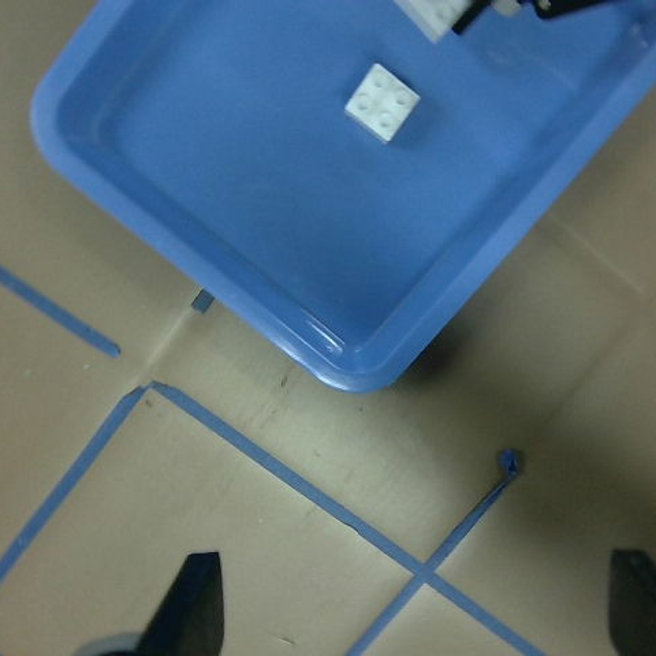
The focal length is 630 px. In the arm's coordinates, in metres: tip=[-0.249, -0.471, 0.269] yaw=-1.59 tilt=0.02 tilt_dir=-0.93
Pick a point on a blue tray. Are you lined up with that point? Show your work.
Blue tray: at (192, 115)
Going straight down, the gripper lands at: (389, 388)
Error right in the image ≈ -0.120 m
Error up in the image ≈ 0.172 m
Image right, in the arm's axes = (cos(yaw), sin(yaw)) = (cos(-1.59), sin(-1.59)) = (-0.019, -1.000)
Image up, in the arm's axes = (-sin(yaw), cos(yaw)) = (1.000, -0.019)
Move = error right · image right + error up · image up = -0.120 · (-0.019, -1.000) + 0.172 · (1.000, -0.019) = (0.174, 0.117) m
New position = tip + move = (-0.249, -0.471) + (0.174, 0.117) = (-0.075, -0.354) m
Distance to move = √(0.174² + 0.117²) = 0.210 m
Lined up (within 0.02 m)? 0.210 ≥ 0.02, so no
